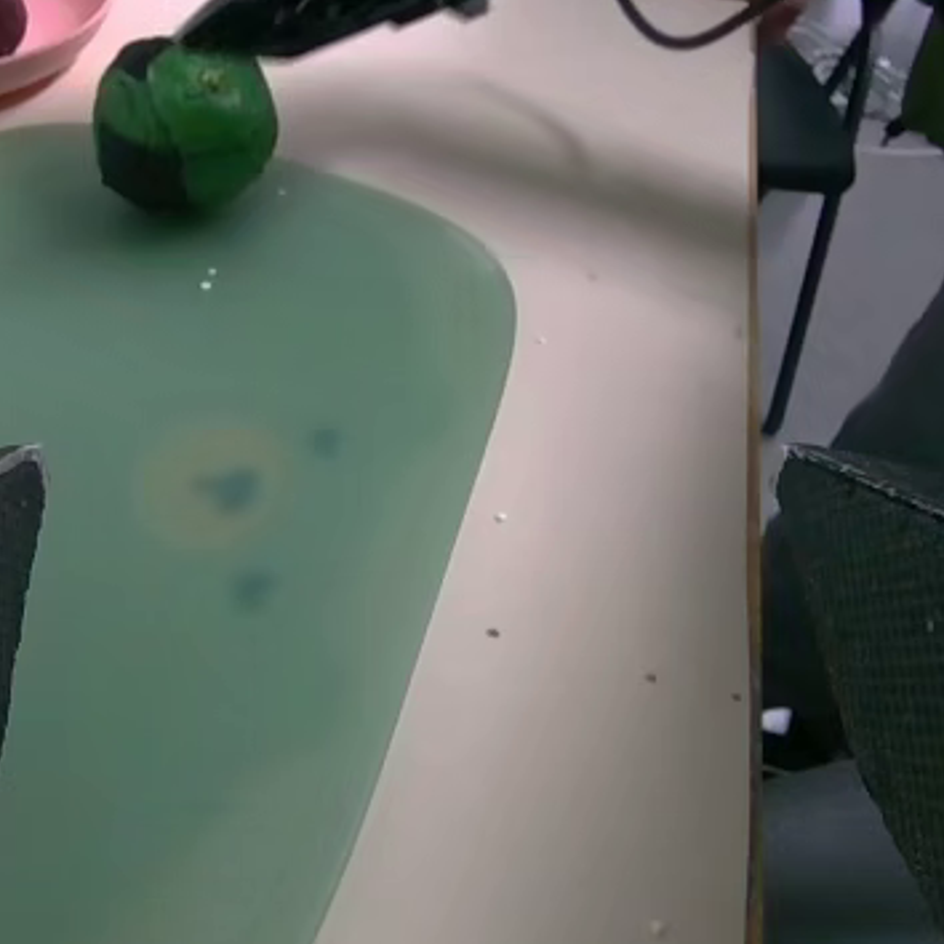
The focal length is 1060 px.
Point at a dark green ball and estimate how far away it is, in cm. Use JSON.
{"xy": [185, 129], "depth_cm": 31.2}
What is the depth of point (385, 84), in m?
0.446
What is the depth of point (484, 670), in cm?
23.1
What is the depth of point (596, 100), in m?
0.460
